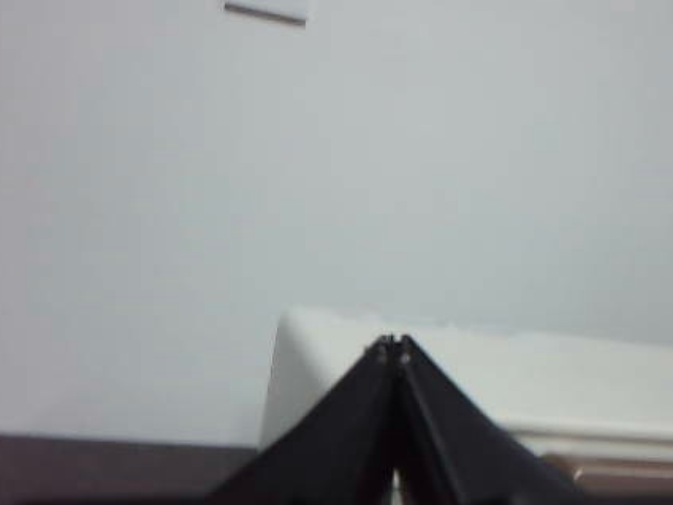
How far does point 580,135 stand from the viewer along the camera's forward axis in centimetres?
80.1

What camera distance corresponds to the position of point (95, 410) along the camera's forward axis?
0.756 metres

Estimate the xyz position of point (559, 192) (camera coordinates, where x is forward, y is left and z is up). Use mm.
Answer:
(807, -256, 69)

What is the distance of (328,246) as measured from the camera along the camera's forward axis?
773 millimetres

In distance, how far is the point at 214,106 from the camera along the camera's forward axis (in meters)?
0.732

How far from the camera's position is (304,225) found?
765mm

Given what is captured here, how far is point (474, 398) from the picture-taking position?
12.33 inches

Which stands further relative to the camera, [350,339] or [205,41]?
[205,41]

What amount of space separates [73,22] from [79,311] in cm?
27.9

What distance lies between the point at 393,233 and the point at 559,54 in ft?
0.907

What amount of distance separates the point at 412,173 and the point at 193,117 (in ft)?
0.772

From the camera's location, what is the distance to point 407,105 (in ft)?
2.507

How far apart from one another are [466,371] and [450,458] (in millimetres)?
279

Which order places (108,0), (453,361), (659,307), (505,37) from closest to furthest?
(453,361) → (108,0) → (505,37) → (659,307)

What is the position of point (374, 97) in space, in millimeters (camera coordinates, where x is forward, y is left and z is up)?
(757, -40, 166)

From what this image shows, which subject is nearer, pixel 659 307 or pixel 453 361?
pixel 453 361

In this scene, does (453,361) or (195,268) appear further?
(195,268)

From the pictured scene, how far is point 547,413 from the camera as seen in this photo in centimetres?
30.3

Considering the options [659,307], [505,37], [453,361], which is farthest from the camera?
[659,307]

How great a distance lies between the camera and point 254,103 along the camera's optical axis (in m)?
0.738

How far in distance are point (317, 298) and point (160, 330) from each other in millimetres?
162

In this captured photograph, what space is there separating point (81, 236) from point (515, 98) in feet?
1.565

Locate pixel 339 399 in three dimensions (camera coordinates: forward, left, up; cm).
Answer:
(10.5, -0.1, -2.1)
